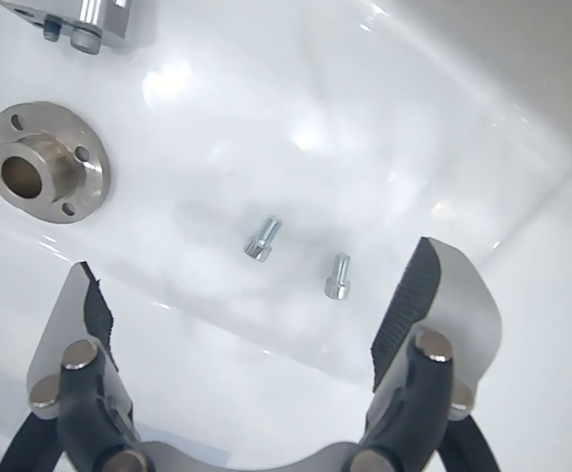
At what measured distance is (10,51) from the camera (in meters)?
0.14

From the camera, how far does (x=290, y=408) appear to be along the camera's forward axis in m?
0.25

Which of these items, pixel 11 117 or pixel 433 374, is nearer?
pixel 433 374

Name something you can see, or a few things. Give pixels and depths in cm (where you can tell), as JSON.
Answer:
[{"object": "clear plastic bin", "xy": [455, 38]}, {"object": "flanged bushing", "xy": [48, 160], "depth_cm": 13.6}, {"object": "pin", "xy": [79, 6], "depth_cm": 10.9}]

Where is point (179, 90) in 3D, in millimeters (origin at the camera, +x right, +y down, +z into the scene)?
(-48, -65, 145)

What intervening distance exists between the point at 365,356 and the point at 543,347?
11.1 centimetres

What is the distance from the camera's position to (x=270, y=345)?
22.4 centimetres

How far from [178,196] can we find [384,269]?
12.0cm

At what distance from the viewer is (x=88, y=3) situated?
10.9cm

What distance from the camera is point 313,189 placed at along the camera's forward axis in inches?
6.67

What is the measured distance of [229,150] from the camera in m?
0.16

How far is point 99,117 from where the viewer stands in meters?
0.15

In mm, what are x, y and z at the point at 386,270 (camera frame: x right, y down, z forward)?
(56, 20, 192)

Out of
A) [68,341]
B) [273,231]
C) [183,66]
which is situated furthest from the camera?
[273,231]

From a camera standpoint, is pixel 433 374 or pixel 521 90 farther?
pixel 521 90

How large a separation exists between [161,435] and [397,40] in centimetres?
30.8

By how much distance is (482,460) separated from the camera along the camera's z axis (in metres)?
0.08

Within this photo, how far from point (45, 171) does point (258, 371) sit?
0.18m
